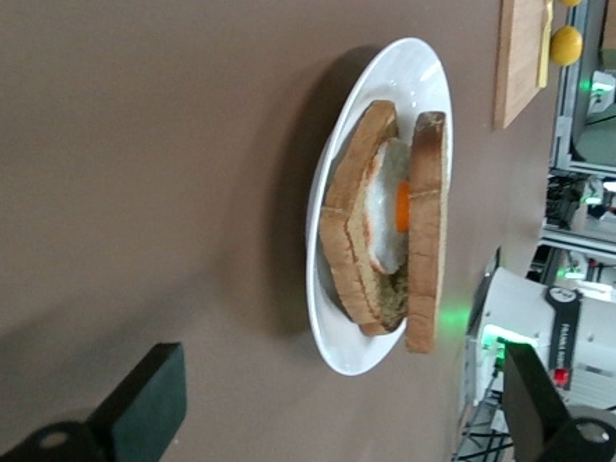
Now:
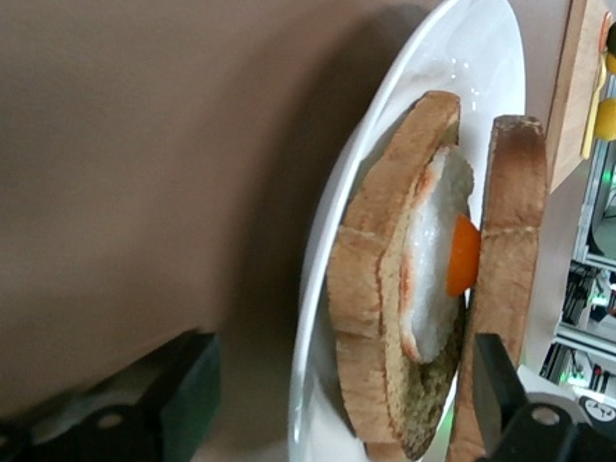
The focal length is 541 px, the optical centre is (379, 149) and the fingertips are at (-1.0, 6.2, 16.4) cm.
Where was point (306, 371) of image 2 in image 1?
[315, 284]
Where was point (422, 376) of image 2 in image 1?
[391, 282]
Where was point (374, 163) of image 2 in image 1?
[340, 161]
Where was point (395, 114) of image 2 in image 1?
[353, 122]
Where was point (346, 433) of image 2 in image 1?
[346, 320]
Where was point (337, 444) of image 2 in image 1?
[341, 328]
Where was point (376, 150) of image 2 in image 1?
[341, 151]
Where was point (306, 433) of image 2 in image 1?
[321, 321]
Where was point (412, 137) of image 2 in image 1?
[363, 139]
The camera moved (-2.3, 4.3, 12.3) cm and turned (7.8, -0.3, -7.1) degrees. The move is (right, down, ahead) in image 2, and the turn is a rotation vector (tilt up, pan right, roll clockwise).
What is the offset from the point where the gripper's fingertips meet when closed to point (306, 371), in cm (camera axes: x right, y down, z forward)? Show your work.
Same point in image 1: (315, 284)
Lens distortion: small, but the shift is too small to rely on once the turn is undone
Estimated depth ≈ 14.4 cm
Right of the camera = (x - centre x) · depth / focal length = (306 - 379) · 14.4 / 541 = -1.9 cm
Down from the camera = (y - centre y) · depth / focal length = (371 - 149) · 14.4 / 541 = 5.9 cm
Offset = (right, down, depth) - fingertips = (-1.9, 5.9, 14.4) - (-1.0, 6.2, 16.4) = (-0.9, -0.3, -2.0) cm
Would closing now pinch that exact spot? yes
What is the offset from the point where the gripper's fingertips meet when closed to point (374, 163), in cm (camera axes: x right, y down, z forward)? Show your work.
Same point in image 1: (340, 161)
Lens distortion: small
With the camera's turn undone = (340, 161) rotated by (-7.8, 0.3, 7.1) degrees = (337, 230)
Disparity in y = 230 - 163 = 67 px
Pixels from centre = 230 - 149 = 81 px
Depth = (focal length · move down - pixels from centre · move ahead) / disparity = (541 · 4.3 - 81 · 12.3) / 67 = (2326.3 - 996.3) / 67 = 1330 / 67 = 19.9 cm
Right of the camera = (x - centre x) · depth / focal length = (374 - 379) · 19.9 / 541 = -0.2 cm
Down from the camera = (y - centre y) · depth / focal length = (163 - 149) · 19.9 / 541 = 0.5 cm
Offset = (right, down, depth) - fingertips = (-0.2, 0.5, 19.9) - (-1.0, 6.2, 16.4) = (0.8, -5.7, 3.5) cm
Would closing now pinch that exact spot? no
